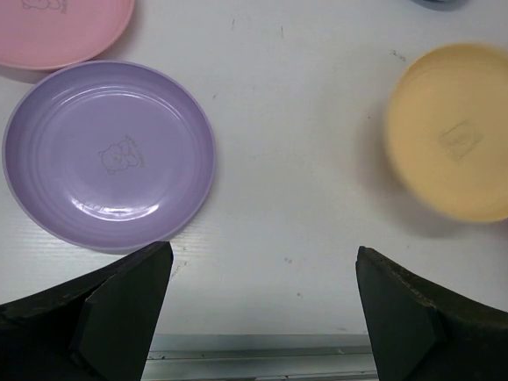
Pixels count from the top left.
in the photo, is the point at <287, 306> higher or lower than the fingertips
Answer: Lower.
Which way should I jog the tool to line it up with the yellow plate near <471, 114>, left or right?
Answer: Right.
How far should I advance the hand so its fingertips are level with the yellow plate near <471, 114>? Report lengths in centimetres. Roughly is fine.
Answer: 25 centimetres.
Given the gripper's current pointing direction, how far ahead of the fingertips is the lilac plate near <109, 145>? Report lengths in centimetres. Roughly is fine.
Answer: 20 centimetres.
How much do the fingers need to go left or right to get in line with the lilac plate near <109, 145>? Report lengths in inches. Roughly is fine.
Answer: Left by 7 inches.
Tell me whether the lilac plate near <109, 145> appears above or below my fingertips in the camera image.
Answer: Above.
